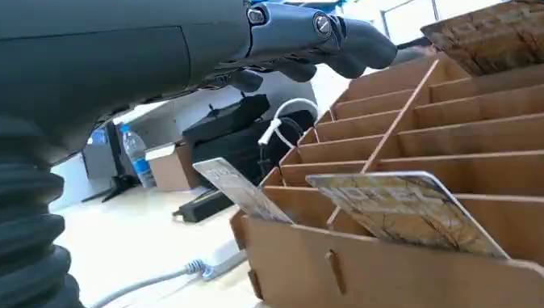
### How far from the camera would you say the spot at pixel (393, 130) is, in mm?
185 millimetres

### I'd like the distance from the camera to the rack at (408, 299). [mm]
128 millimetres

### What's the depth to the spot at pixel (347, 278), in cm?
15.5 centimetres

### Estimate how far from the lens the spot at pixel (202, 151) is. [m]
0.798 metres

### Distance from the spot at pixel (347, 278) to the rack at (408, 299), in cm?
3.2 centimetres

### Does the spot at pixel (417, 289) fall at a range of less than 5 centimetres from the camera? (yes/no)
No

